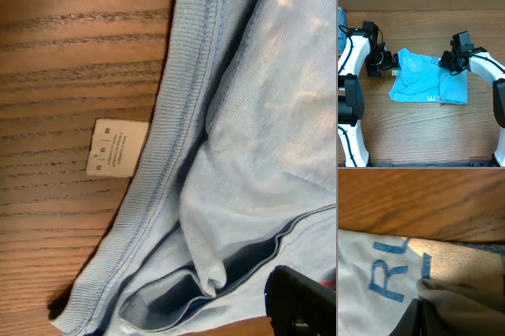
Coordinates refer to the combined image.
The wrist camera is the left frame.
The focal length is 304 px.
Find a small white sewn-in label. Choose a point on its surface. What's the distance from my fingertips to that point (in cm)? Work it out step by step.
Where the fingertips would meet: pixel (122, 276), depth ≈ 9.5 cm
Small white sewn-in label: pixel (116, 148), depth ≈ 13.2 cm
Forward = object depth − fingertip depth = 13.2 − 9.5 = 3.7 cm
Right of the fingertips ≈ -0.2 cm
Down from the fingertips ≈ -4.3 cm
Total distance = √(forward² + right² + down²) = √(3.7² + (-0.2)² + (-4.3)²) = 5.7 cm
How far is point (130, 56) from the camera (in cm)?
11.4
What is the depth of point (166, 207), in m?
0.16
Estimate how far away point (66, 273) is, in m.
0.16
